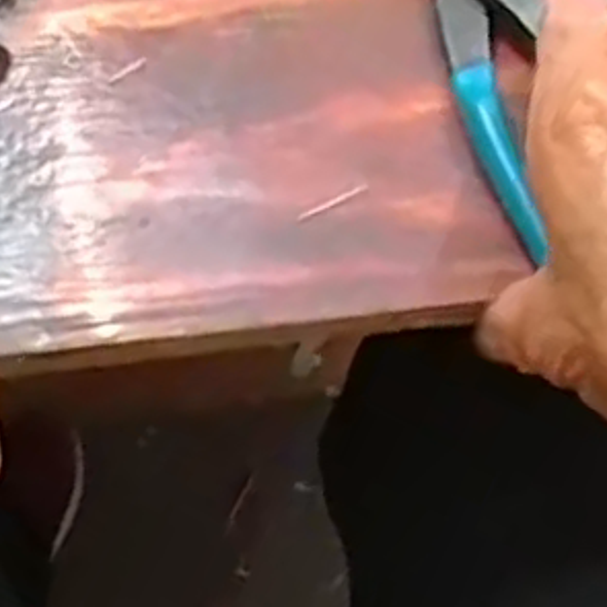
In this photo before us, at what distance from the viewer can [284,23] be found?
1.231 ft

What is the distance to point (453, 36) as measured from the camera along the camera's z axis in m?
0.36

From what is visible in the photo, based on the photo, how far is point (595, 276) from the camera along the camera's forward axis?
251 mm

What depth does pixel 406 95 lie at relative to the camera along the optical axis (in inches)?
14.13

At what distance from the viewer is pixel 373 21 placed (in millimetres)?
372

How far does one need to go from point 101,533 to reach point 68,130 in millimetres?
799

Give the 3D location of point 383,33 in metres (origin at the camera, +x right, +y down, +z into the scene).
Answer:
(0.025, -0.083, 0.369)

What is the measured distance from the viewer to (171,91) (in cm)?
36.4

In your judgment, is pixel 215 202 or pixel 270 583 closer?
pixel 215 202

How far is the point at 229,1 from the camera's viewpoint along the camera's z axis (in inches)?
14.91

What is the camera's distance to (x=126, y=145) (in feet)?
1.17

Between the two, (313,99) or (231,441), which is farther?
(231,441)

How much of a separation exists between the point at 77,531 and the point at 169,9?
2.628 feet

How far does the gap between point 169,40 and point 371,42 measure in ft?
0.20

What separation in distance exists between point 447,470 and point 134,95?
0.622 ft

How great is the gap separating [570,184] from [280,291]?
10.3 cm

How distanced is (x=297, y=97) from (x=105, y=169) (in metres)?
0.06

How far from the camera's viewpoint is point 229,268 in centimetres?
33.9

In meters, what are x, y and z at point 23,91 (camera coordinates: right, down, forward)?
(-0.083, -0.063, 0.367)

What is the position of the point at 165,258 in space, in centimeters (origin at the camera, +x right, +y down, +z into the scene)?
(-3.8, -1.3, 34.1)

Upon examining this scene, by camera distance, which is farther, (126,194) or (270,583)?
(270,583)
